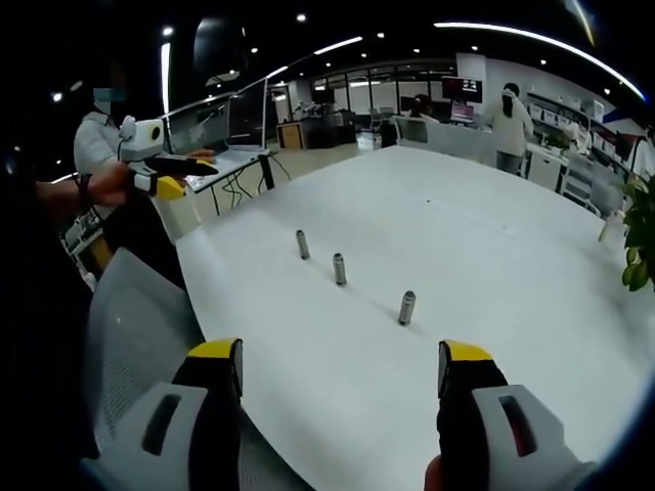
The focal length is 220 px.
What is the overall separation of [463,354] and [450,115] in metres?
3.724

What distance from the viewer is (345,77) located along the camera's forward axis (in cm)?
458.7

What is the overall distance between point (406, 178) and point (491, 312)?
21.36 inches

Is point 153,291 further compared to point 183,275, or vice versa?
point 183,275

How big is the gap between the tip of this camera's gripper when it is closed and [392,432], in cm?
14.1

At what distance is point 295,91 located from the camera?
15.700 feet

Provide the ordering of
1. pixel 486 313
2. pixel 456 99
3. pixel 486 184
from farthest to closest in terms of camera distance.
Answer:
pixel 456 99
pixel 486 184
pixel 486 313

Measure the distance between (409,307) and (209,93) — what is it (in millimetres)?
6701

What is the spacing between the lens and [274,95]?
467.2 centimetres

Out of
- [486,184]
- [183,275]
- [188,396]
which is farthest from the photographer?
[486,184]

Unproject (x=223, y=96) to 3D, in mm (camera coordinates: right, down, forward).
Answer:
(-3069, -4200, 4225)

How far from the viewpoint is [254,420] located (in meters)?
0.177

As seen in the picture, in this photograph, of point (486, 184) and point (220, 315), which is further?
point (486, 184)

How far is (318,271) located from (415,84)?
618.2 centimetres

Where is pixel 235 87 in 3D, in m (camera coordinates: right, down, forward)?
(-2.748, -4.476, 4.231)

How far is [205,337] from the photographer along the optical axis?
0.273m

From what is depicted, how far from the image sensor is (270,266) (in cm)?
39.3

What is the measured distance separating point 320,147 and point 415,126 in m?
3.340

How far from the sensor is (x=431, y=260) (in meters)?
0.358

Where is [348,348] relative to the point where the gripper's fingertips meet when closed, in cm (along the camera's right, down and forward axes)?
(1.2, 6.1, 12.6)

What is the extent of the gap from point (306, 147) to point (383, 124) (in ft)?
6.151

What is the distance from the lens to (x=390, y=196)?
57.4cm

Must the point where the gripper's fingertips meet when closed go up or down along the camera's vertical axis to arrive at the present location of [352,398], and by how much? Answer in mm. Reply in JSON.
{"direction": "down", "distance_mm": 102}

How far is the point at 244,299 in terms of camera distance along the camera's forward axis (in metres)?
0.334

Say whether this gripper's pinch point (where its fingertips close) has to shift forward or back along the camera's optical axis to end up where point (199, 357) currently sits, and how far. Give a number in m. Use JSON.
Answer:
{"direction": "back", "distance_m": 0.048}

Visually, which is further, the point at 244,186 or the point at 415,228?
the point at 244,186

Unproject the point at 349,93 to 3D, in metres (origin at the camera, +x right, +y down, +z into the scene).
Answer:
(0.375, -4.329, 4.852)
